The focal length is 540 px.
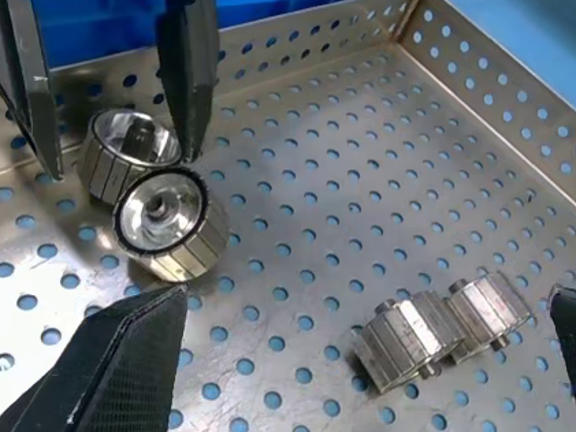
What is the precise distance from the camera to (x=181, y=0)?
0.617 feet

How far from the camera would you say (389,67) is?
313mm

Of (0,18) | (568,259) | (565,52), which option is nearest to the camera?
(0,18)

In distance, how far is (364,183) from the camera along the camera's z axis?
9.74 inches

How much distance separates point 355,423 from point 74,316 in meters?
0.10

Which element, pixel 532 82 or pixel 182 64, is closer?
pixel 182 64

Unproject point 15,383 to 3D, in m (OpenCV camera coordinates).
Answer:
(-0.080, 0.050, 0.156)

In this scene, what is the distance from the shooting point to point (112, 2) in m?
0.20

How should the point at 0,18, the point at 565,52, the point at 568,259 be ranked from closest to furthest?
the point at 0,18
the point at 568,259
the point at 565,52

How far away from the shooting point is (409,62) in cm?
32.2

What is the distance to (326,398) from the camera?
0.586ft

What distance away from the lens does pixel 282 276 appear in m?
0.20

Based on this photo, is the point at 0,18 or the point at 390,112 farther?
the point at 390,112

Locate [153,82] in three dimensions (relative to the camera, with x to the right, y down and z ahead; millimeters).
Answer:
(-54, -53, 221)

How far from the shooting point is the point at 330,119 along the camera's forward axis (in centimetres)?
26.9

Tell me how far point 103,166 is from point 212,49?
5.6 centimetres

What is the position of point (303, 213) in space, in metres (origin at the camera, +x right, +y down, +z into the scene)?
(0.006, 0.000, 0.227)

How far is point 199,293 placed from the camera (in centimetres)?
19.1

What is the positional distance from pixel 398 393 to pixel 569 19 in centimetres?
37.9

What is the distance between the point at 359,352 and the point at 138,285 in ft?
0.26

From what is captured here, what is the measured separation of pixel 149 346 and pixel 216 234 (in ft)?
0.34

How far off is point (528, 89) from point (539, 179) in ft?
0.16

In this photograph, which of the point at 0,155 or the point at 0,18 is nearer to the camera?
the point at 0,18
